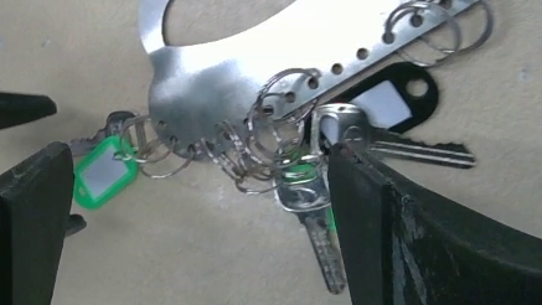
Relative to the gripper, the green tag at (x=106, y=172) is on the left.
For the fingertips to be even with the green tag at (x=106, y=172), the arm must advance 4.5 cm.
